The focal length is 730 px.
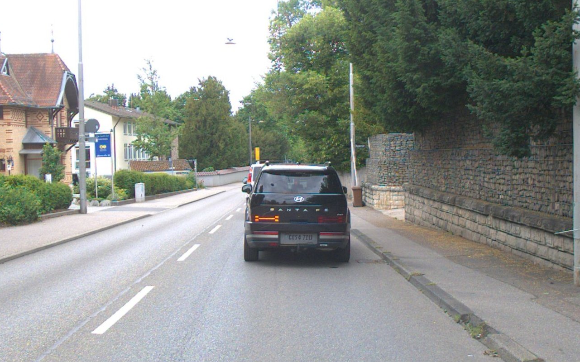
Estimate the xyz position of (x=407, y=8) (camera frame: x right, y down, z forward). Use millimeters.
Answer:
(2162, -3043, 13484)

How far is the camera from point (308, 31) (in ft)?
145

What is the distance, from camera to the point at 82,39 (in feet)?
101

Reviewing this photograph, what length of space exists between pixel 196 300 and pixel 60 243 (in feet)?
32.4

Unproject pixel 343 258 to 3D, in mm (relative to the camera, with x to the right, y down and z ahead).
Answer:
(945, 1302, 12863)

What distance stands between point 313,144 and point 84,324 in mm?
36928

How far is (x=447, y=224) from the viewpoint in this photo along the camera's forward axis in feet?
57.3

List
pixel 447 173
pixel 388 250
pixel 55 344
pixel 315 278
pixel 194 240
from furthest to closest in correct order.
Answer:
pixel 447 173 → pixel 194 240 → pixel 388 250 → pixel 315 278 → pixel 55 344

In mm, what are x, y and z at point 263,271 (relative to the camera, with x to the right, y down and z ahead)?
(-421, 1366, 11625)

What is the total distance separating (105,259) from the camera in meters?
13.8

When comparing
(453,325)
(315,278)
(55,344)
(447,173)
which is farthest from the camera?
(447,173)

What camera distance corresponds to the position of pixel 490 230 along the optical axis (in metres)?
13.9

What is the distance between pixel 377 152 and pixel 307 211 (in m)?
20.6

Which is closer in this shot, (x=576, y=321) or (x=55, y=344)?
(x=55, y=344)

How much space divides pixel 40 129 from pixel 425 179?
42.3 metres

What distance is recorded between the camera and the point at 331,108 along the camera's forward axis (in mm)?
44462

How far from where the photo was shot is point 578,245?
9812 millimetres

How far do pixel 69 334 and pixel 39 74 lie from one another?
54.4 m

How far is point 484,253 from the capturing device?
1278 cm

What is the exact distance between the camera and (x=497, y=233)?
534 inches

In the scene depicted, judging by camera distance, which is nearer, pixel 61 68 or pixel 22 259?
pixel 22 259

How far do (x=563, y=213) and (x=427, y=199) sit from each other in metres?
9.02

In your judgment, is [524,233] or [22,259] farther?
[22,259]
